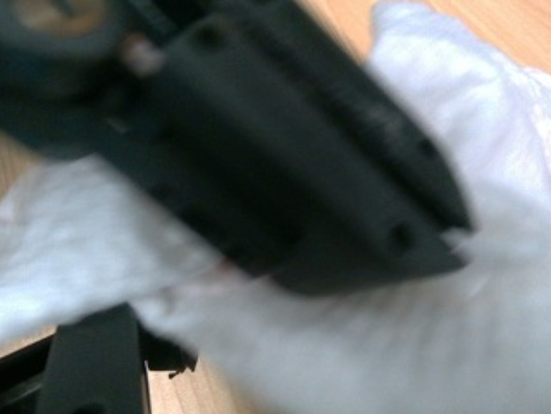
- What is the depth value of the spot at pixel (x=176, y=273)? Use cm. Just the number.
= 6
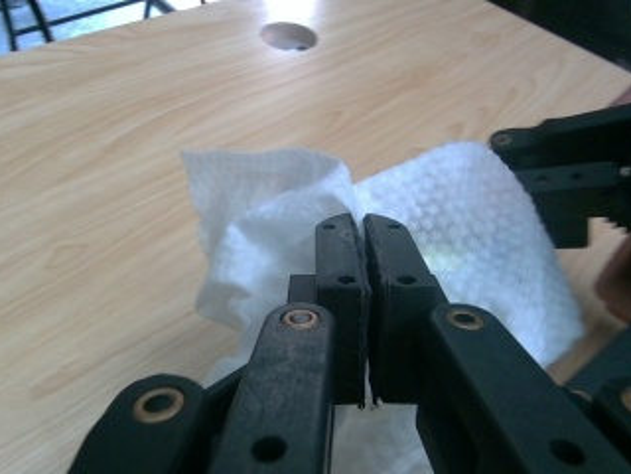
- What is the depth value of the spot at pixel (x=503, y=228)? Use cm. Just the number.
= 12
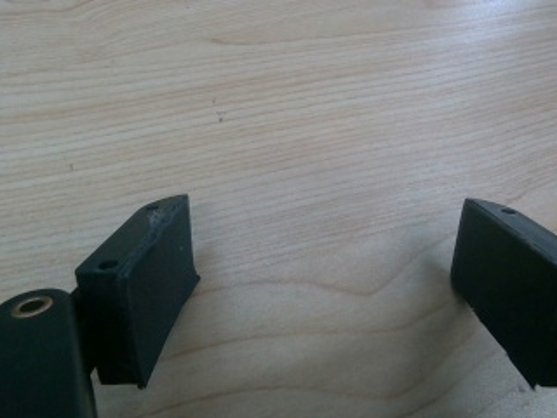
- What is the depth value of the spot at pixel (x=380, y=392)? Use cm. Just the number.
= 9
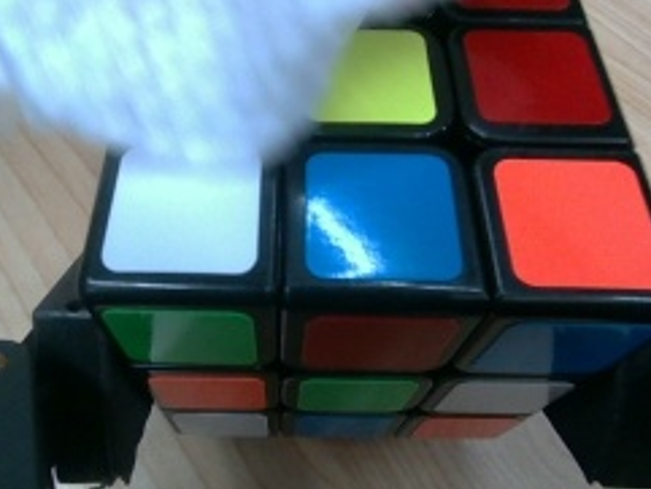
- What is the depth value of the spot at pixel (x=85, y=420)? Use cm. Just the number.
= 6
